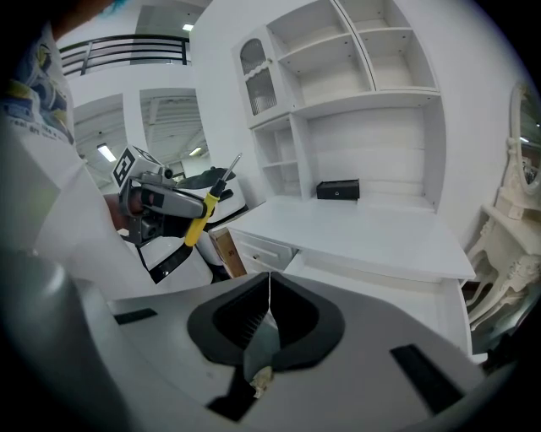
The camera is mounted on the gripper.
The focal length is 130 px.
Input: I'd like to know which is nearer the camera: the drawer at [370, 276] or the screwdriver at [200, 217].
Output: The screwdriver.
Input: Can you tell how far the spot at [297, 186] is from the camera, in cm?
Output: 97.7 cm.
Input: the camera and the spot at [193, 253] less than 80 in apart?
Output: Yep.
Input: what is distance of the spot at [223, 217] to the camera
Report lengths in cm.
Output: 104.9 cm.
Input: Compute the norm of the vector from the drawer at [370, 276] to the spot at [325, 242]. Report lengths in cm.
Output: 21.3 cm.
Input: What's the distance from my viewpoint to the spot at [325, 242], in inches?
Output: 15.9 in.
